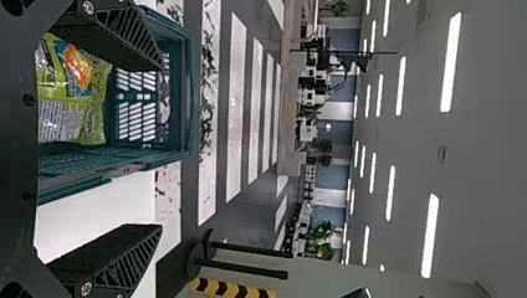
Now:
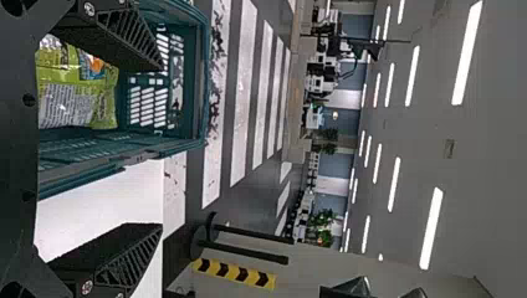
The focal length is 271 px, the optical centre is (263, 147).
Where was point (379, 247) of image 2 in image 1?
[380, 258]
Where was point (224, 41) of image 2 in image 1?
[215, 59]
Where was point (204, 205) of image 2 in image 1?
[200, 222]
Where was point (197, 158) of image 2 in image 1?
[191, 175]
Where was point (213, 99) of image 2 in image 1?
[205, 116]
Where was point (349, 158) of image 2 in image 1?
[345, 169]
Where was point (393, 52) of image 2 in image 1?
[381, 64]
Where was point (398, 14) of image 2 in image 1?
[383, 27]
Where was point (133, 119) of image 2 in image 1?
[122, 135]
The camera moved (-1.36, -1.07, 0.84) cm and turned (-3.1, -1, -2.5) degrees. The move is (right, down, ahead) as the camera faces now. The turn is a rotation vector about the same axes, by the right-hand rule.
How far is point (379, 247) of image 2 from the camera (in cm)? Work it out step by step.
Match in image 1: (380, 258)
Lens distortion: small
Without the rotation = (380, 258) rotated by (3.1, 1, 2.5) degrees = (379, 247)
Shift in x = 379 - 379 = 0 px, too small to triangulate
Estimated depth ≈ 658.8 cm
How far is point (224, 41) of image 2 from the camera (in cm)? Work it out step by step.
Match in image 1: (215, 59)
Lens distortion: small
Without the rotation = (215, 59) rotated by (3.1, 1, 2.5) degrees = (223, 41)
Shift in x = 223 - 224 = -1 px, too small to triangulate
Estimated depth ≈ 262.8 cm
